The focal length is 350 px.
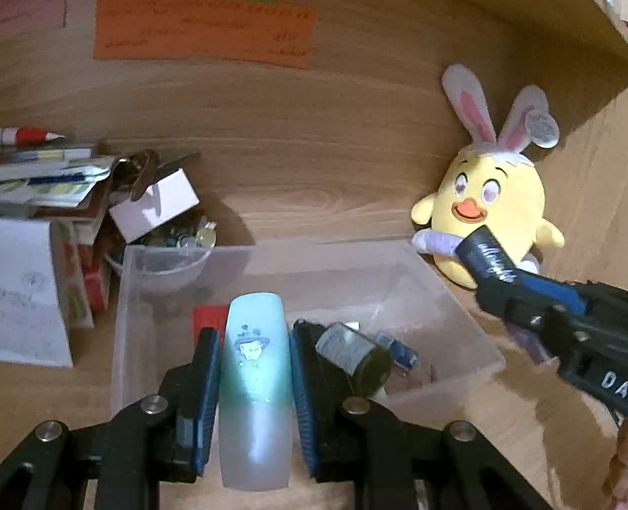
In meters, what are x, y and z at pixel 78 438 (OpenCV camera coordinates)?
(-0.052, 0.043, 0.059)

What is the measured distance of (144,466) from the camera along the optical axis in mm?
52

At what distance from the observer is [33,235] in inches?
6.31

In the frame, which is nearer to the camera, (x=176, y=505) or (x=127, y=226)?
(x=176, y=505)

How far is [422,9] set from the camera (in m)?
0.325

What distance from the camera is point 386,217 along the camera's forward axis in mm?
479

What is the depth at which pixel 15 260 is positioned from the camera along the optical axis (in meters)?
0.163

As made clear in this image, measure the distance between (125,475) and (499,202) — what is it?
410mm

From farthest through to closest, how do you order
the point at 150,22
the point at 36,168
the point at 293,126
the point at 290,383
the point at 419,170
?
1. the point at 419,170
2. the point at 293,126
3. the point at 150,22
4. the point at 36,168
5. the point at 290,383

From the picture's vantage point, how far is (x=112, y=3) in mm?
213

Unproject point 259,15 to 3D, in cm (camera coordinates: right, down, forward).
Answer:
(-4.2, -22.6, 27.4)

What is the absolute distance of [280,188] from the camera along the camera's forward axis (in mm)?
392

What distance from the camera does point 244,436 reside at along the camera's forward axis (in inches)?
3.74

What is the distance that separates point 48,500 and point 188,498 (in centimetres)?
17.6

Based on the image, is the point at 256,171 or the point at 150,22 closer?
the point at 150,22

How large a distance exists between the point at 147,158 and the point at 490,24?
1.522 feet

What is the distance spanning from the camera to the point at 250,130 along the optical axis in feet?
1.118

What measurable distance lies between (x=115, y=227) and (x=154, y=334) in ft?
0.334

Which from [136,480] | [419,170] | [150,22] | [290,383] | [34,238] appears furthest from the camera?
[419,170]

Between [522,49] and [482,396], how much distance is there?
0.457 m

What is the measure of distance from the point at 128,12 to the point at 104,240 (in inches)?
8.28

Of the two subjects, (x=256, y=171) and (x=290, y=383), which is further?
(x=256, y=171)

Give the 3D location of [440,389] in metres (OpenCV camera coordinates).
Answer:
(0.082, 0.083, 0.201)
